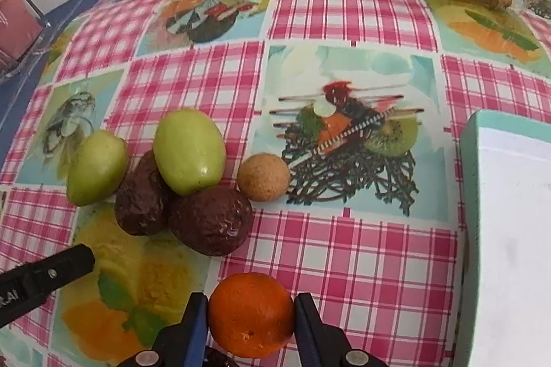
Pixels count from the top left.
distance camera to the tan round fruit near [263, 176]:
14.1 centimetres
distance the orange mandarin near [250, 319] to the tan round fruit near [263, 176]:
6.8 centimetres
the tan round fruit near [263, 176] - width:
2.7 centimetres
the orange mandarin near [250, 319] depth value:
10.2 centimetres
